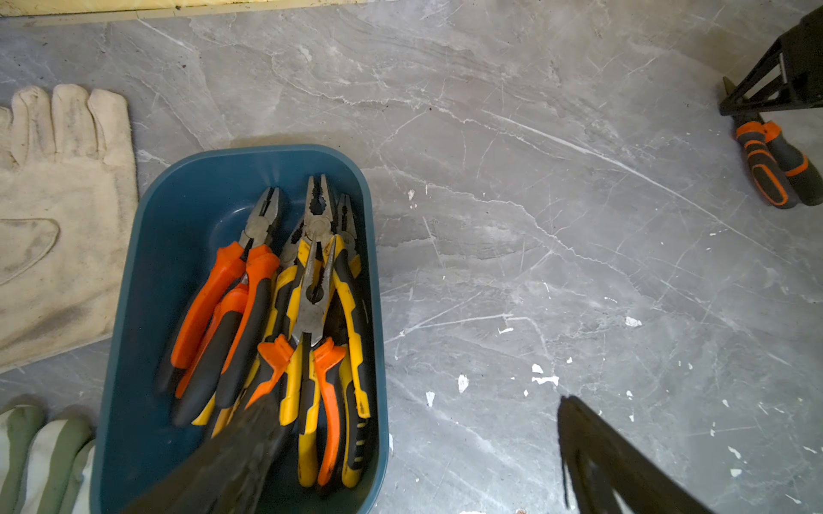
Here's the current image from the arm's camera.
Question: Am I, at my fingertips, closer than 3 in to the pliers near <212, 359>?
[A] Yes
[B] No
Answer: B

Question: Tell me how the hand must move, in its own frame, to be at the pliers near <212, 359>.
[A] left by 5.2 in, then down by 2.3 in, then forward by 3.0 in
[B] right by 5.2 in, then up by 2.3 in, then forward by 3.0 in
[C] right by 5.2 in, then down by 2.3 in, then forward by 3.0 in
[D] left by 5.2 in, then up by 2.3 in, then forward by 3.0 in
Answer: A

